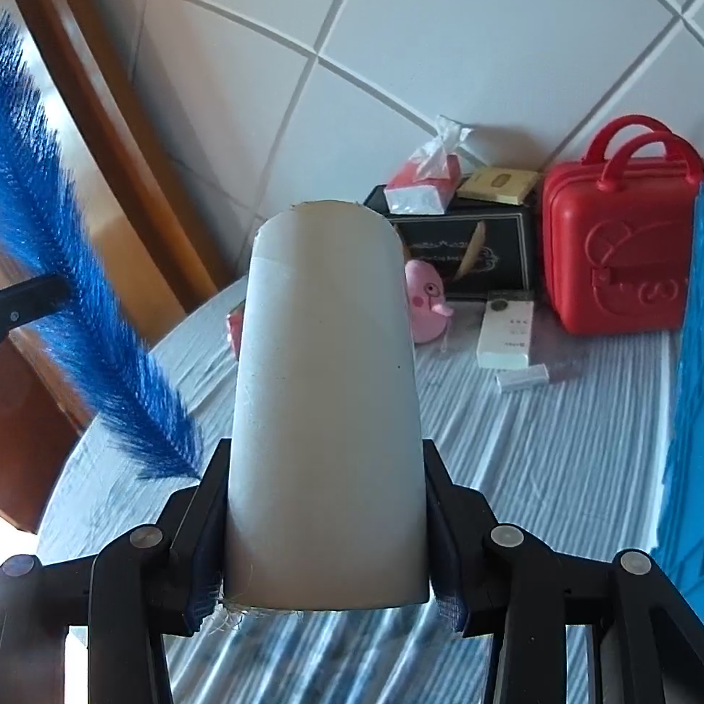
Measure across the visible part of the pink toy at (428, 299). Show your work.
True size ≈ 12.2 cm
Edge pixels: (423, 262), (435, 338)
Apparent size = √((435 - 423)² + (338 - 262)²) = 77 px
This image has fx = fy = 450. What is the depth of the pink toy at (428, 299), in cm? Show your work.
Depth = focal length · true size / apparent size = 450 · 12.2 / 77 = 71.3 cm
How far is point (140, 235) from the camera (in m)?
1.017
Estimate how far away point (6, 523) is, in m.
1.593
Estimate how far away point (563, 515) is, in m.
0.422
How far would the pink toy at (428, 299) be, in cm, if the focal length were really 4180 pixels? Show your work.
Depth = focal length · true size / apparent size = 4180 · 12.2 / 77 = 662.3 cm
